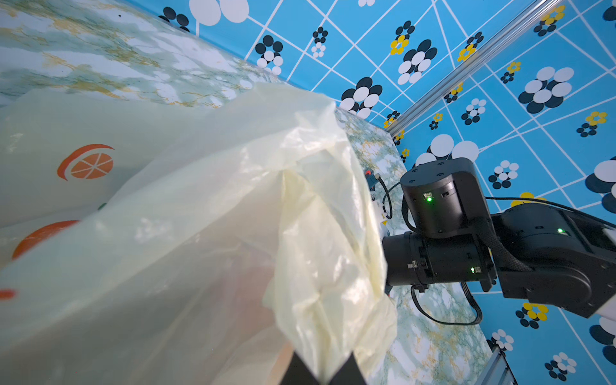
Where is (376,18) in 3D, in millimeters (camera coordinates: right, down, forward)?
(135, -368, 532)

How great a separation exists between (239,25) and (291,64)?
0.144 metres

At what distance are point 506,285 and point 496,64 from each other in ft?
2.448

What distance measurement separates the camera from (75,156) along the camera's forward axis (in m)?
0.223

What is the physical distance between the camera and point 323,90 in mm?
660

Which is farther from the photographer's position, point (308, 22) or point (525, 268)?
point (308, 22)

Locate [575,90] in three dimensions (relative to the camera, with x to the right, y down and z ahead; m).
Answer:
(0.646, -0.208, 0.545)

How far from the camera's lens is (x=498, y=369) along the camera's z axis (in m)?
0.539

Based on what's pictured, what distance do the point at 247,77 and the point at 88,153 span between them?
30.7cm

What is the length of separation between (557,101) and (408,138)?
40.6 centimetres

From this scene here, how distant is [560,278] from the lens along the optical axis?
0.552ft

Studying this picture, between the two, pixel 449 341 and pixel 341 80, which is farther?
pixel 341 80

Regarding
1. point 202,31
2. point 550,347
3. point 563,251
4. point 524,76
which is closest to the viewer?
point 563,251

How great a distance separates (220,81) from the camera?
0.406 meters

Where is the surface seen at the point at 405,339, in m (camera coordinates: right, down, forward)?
(0.152, 0.274, 0.393)

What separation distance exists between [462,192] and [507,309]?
24.87 inches

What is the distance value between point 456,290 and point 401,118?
579 millimetres

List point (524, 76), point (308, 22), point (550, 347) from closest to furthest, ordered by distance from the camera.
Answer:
1. point (308, 22)
2. point (550, 347)
3. point (524, 76)

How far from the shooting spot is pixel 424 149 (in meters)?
0.812

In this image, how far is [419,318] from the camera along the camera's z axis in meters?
0.444

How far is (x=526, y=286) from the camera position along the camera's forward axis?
0.184 m

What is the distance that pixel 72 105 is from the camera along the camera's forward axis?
243mm

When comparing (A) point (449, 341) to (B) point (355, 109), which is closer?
(A) point (449, 341)
